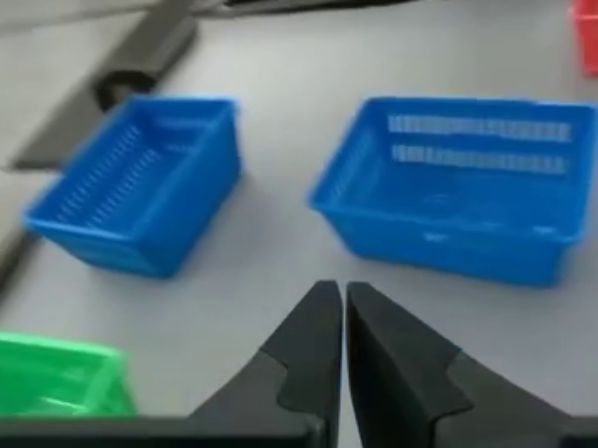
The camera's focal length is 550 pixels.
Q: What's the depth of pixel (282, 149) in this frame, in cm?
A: 48.6
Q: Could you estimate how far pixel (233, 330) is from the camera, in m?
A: 0.361
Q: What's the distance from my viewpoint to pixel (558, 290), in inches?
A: 12.7
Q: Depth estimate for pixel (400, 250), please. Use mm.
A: 348
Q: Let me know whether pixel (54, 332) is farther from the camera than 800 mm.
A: no
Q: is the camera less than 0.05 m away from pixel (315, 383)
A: no
